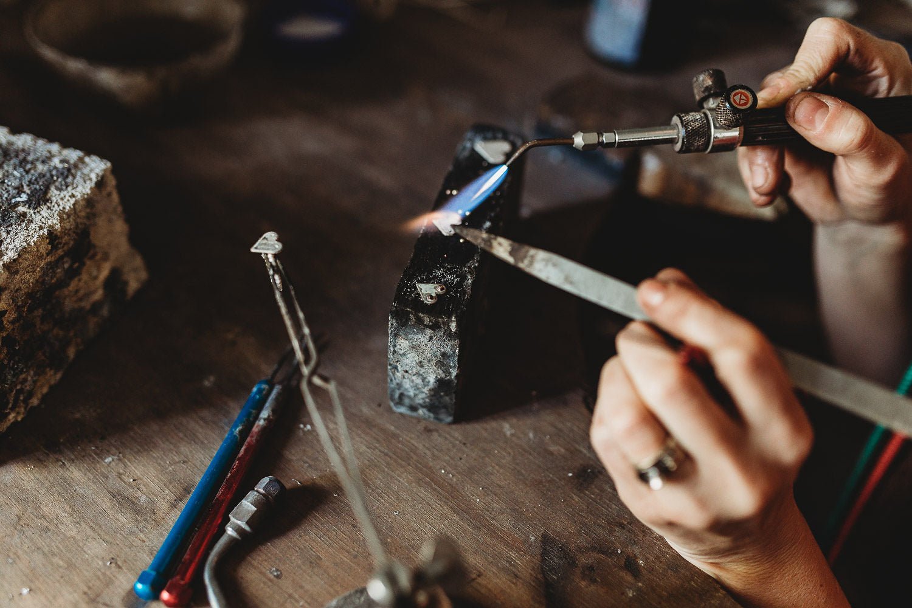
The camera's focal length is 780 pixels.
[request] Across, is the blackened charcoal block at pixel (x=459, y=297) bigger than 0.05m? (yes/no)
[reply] no
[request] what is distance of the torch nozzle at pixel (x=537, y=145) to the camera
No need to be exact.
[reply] 31cm
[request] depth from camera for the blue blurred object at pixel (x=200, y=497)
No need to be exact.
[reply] 29cm
